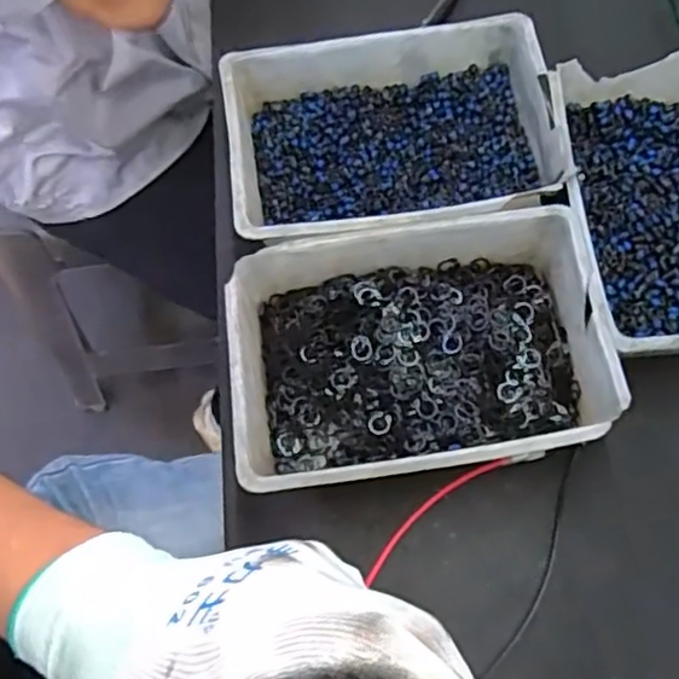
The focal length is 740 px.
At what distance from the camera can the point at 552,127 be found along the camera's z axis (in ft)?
1.50

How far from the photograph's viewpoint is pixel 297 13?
23.91 inches

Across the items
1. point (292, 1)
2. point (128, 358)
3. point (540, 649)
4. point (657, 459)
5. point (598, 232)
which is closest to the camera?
point (540, 649)

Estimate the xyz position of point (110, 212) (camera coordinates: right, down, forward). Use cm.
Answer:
(-22.9, -12.7, 74.9)

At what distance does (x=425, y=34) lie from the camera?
0.49m

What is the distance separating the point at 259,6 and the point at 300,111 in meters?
0.15

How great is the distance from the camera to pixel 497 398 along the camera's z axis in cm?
42.0

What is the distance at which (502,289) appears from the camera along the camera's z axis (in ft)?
1.47

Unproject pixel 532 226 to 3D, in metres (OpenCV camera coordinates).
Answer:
(0.114, -0.067, 0.435)

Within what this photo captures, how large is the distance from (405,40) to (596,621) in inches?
14.82

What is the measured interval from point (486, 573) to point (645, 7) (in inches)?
19.90

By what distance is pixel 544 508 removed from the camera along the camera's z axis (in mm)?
412

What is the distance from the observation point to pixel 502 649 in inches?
14.94

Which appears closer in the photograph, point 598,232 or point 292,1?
point 598,232

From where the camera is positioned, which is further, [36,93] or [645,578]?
[36,93]

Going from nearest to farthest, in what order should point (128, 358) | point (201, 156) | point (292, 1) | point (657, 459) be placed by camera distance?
point (657, 459)
point (292, 1)
point (201, 156)
point (128, 358)

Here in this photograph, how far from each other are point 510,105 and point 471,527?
285 millimetres

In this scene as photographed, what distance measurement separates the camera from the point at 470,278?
45.3 cm

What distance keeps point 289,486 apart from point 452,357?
12.5 centimetres

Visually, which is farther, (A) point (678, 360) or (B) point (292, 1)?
(B) point (292, 1)

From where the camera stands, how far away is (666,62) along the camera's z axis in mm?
482

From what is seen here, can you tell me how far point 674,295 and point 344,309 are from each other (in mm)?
203

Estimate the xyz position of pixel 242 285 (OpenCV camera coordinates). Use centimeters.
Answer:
(-5.6, -3.1, 42.6)
